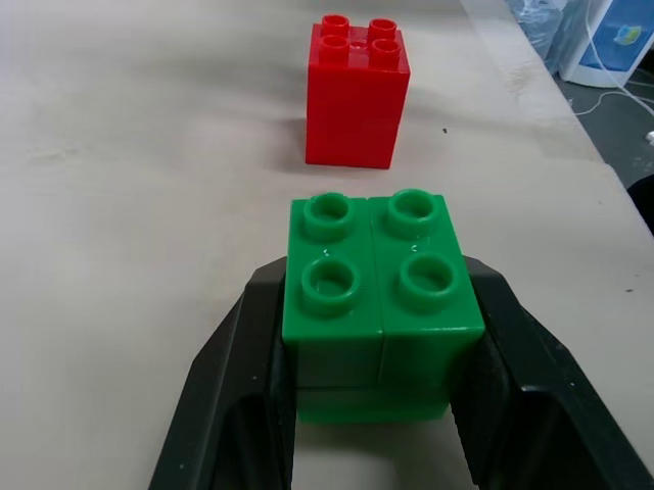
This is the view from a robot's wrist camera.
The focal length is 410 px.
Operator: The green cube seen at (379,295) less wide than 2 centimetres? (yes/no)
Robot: no
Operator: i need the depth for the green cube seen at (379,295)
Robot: Estimated at 6.9 centimetres.
